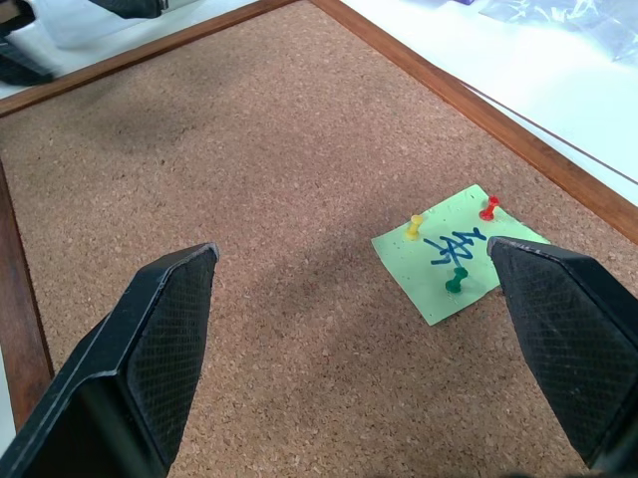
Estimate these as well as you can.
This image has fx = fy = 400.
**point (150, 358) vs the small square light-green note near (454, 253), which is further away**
the small square light-green note near (454, 253)

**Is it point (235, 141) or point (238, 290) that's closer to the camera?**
point (238, 290)

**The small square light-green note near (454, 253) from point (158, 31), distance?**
approximately 324 millimeters

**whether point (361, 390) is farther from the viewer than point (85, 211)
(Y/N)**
N

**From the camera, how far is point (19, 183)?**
approximately 238 millimeters

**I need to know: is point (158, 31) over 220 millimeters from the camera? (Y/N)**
Y

